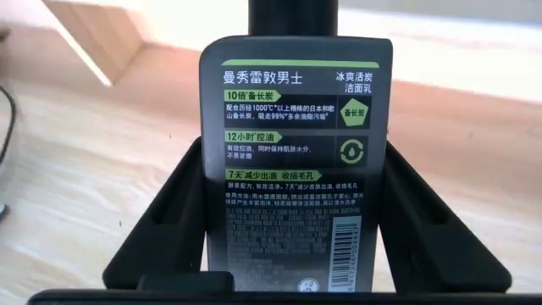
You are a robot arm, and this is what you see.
measured depth of the black tube near (296, 110):
9 centimetres
lens-to-spot at (281, 159) distance:
9 centimetres
distance from camera to the spot at (413, 105):
37 centimetres
the spot at (106, 101) vs the spot at (385, 72) closest:
the spot at (385, 72)
